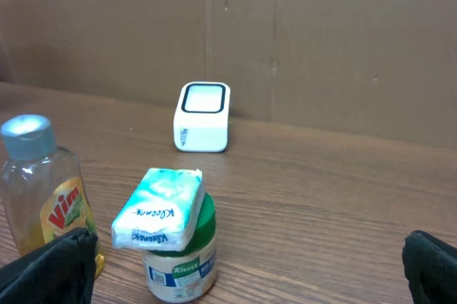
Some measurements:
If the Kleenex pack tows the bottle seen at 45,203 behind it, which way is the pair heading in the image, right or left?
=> right
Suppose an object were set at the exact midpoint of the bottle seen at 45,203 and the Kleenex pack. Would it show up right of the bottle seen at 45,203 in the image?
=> yes
